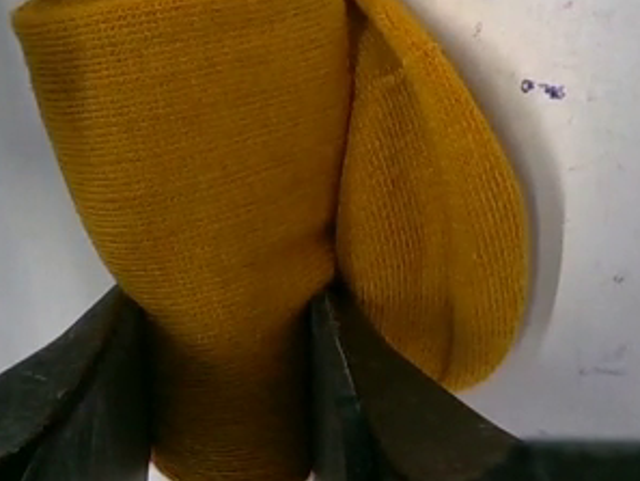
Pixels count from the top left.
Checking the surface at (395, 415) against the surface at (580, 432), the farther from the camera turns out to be the surface at (580, 432).
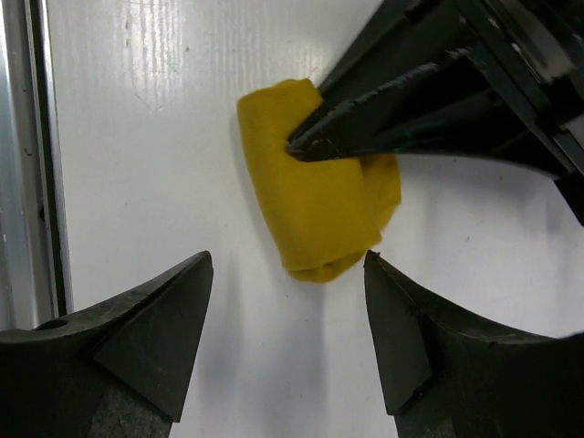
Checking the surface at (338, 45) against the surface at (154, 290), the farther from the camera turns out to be the surface at (338, 45).
